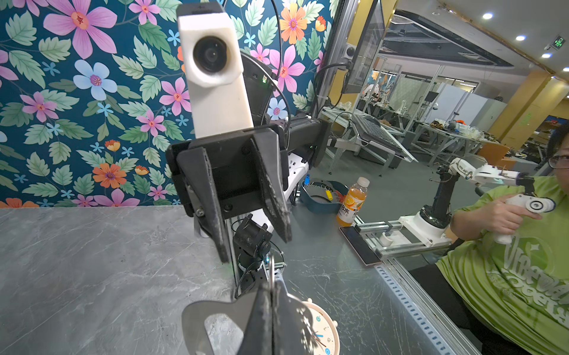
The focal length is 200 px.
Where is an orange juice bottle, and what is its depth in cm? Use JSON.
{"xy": [354, 198], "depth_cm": 75.0}
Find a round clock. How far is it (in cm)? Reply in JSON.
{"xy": [324, 332], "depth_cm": 44.0}
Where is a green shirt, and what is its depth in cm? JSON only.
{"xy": [496, 295], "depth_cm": 66.9}
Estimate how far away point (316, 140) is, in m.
0.480
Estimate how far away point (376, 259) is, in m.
0.693
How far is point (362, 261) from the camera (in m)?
0.676
